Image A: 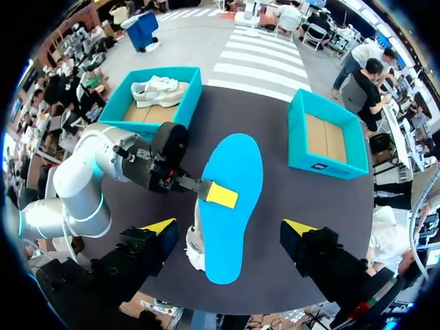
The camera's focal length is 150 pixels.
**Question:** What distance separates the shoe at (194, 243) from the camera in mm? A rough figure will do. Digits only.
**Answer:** 307

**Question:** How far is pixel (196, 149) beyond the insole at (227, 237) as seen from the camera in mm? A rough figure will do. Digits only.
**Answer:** 327

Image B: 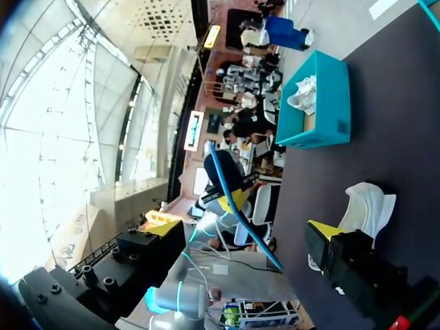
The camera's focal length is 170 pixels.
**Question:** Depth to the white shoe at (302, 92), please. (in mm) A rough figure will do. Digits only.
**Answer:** 568

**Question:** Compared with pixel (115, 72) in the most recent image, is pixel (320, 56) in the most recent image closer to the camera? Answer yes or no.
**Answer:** Yes.

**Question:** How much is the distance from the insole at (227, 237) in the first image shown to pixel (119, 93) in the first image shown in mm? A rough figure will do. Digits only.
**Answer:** 705

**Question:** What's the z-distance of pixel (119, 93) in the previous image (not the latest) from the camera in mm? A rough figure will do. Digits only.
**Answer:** 440

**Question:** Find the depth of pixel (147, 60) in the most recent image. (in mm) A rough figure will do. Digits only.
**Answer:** 5146

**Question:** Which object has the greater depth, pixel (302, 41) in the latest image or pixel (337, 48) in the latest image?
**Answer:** pixel (302, 41) in the latest image

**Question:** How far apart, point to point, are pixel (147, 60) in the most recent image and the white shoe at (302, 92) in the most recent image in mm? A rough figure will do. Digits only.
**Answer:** 6680

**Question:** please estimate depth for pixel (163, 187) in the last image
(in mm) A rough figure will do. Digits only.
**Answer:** 7454

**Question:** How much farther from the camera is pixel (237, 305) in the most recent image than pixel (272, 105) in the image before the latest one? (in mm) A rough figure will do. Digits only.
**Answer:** 1033

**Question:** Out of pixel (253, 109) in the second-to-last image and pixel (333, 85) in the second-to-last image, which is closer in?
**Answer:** pixel (253, 109) in the second-to-last image

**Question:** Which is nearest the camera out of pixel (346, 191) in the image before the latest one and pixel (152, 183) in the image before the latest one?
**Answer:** pixel (152, 183) in the image before the latest one

